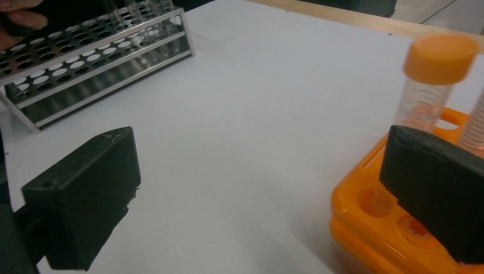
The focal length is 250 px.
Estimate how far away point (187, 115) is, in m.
0.29
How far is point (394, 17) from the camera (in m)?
1.90
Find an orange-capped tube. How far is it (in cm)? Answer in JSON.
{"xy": [441, 56], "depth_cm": 8.7}
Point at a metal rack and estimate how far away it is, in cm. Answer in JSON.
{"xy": [93, 59], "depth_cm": 34.5}
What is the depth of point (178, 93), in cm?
32.7
